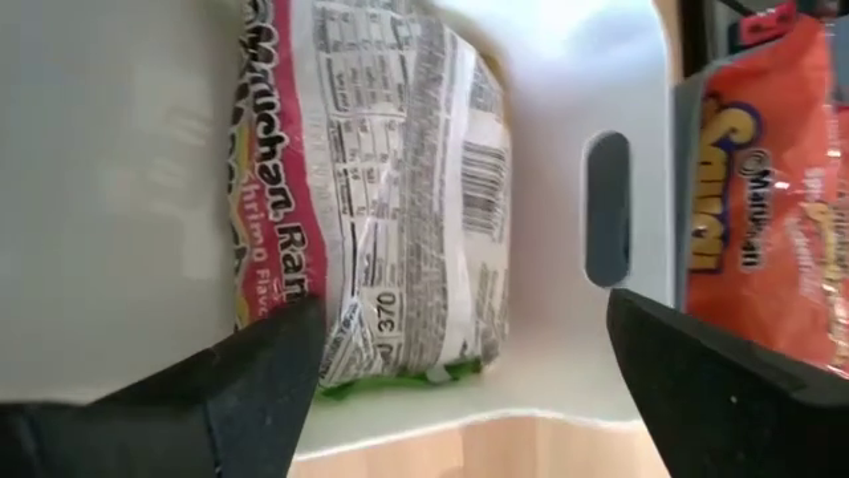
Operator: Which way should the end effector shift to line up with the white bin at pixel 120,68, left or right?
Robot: Looks like left.
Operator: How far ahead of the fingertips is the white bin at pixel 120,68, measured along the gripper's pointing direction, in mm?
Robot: Still 19 millimeters.
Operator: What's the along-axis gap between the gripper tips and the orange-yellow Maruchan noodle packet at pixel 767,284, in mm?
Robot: Around 29 millimeters forward.
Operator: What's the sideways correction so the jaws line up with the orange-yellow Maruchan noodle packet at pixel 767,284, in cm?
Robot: 9.9 centimeters right, roughly.
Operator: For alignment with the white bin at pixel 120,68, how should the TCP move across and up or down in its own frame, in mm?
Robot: Go 86 millimeters left and 58 millimeters up.
